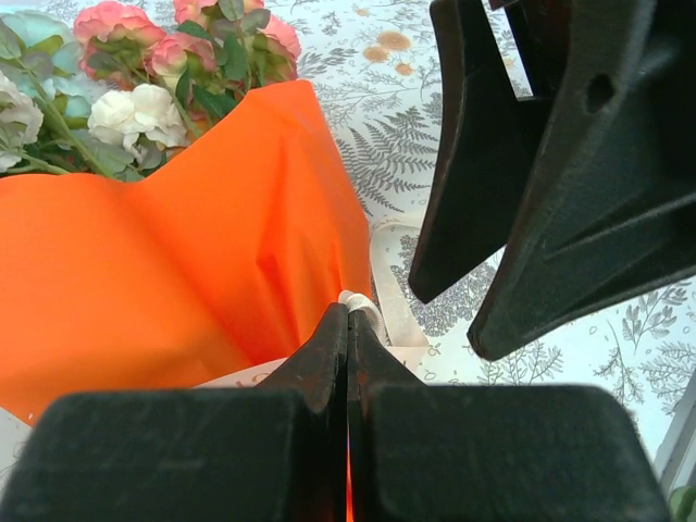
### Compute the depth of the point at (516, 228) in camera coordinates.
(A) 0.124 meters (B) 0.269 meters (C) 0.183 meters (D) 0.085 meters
A

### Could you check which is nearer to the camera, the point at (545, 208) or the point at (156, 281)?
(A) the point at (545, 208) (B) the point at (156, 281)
A

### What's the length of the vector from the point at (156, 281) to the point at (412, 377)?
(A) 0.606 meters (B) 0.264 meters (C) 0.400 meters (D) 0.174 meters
D

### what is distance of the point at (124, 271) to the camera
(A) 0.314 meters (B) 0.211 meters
B

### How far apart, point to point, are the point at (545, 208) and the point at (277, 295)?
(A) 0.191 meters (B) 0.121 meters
A

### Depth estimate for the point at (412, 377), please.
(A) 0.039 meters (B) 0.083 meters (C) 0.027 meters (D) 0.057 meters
B

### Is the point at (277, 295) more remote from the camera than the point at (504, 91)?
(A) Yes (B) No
A

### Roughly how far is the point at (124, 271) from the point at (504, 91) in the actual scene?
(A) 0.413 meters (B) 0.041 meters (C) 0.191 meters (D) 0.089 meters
C

